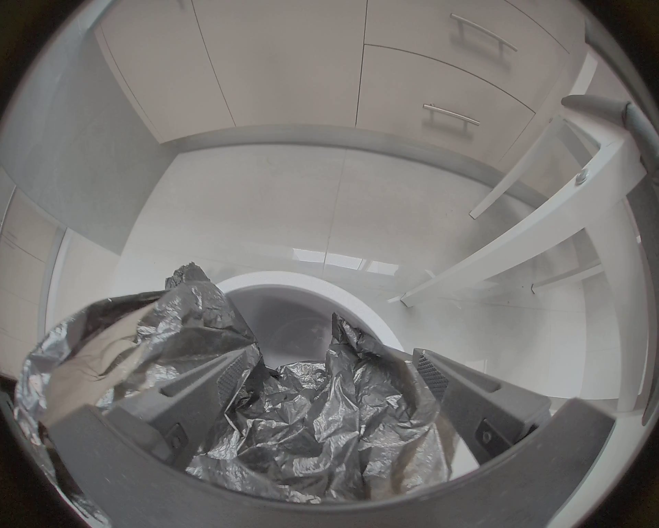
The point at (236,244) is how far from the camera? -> Approximately 16.9 in
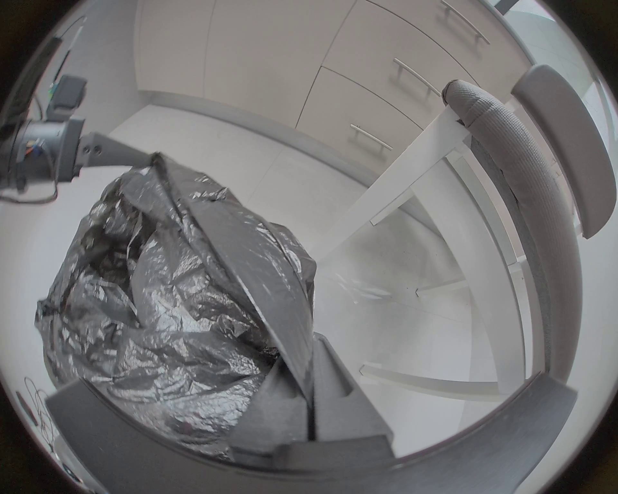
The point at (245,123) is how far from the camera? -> Approximately 21.7 in
